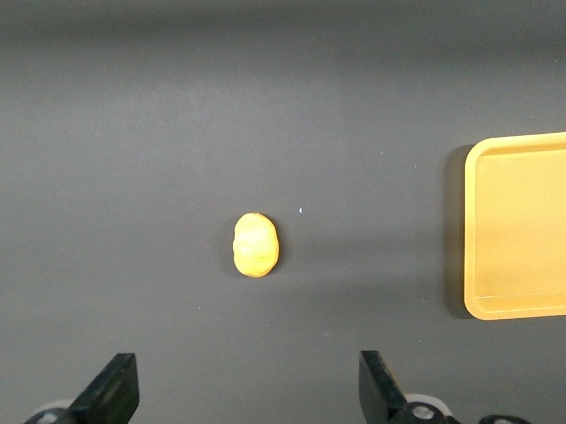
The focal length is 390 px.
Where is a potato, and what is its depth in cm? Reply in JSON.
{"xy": [256, 245], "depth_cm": 53.7}
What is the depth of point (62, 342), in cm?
61.6
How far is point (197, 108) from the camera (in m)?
0.553
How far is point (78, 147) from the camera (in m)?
0.566
